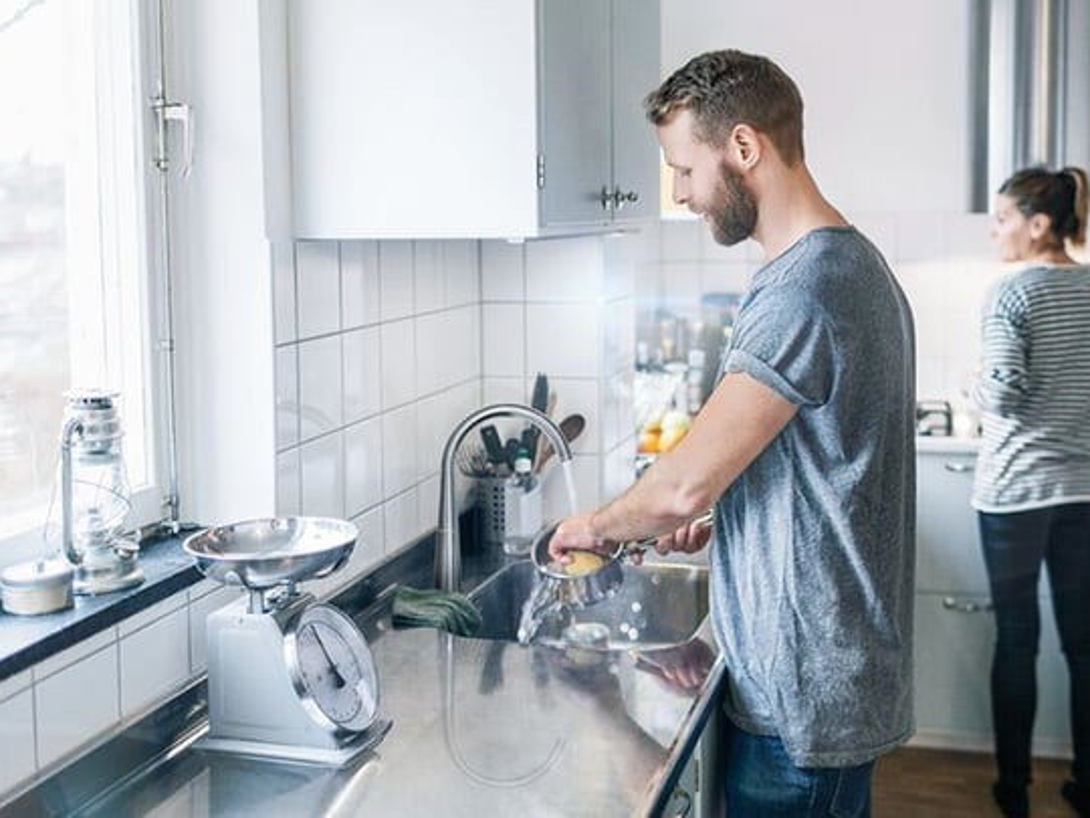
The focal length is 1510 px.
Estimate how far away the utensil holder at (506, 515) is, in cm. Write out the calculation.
Edges: (512, 474), (512, 555)
Physical span ~ 15.8 cm
Span in the image = 555 - 474 = 81 px
Distance from the camera = focal length * physical span / span in the image = 1510 * 15.8 / 81 = 294.5 cm
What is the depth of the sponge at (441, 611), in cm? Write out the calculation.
Edges: (390, 605), (481, 617)
Physical span ~ 14.8 cm
Span in the image = sqrt((481 - 390)**2 + (617 - 605)**2) = 92 px
Distance from the camera = focal length * physical span / span in the image = 1510 * 14.8 / 92 = 242.9 cm
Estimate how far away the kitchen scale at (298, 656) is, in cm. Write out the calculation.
Edges: (290, 516), (290, 762)
Physical span ~ 30.1 cm
Span in the image = 762 - 516 = 246 px
Distance from the camera = focal length * physical span / span in the image = 1510 * 30.1 / 246 = 184.8 cm
